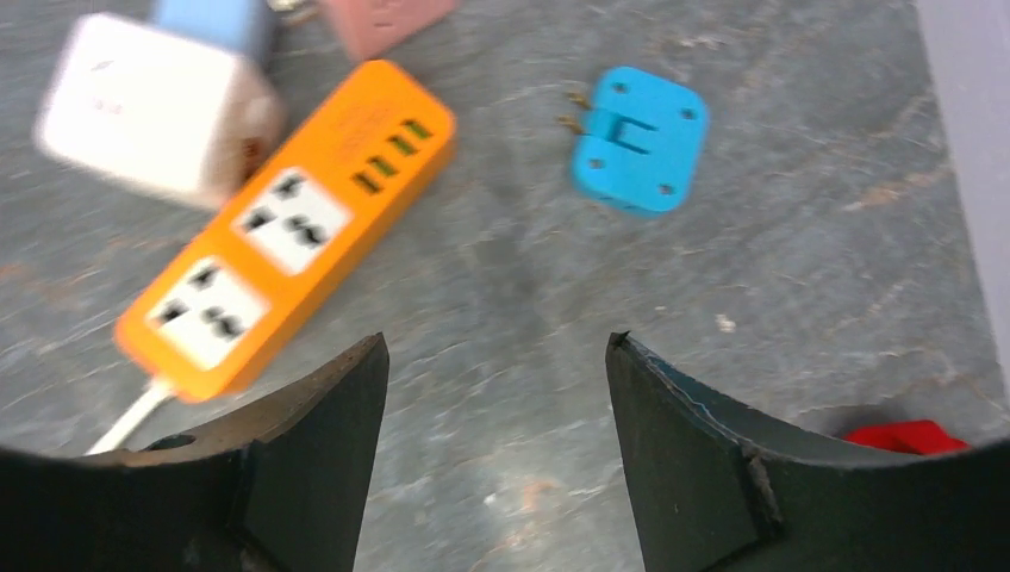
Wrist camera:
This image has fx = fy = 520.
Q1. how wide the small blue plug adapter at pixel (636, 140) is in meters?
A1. 0.06 metres.

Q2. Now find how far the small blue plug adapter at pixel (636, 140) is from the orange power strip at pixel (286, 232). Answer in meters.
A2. 0.16 metres.

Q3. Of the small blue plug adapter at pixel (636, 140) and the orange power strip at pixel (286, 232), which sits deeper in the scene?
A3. The small blue plug adapter.

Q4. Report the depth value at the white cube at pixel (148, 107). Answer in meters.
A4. 0.18 metres.

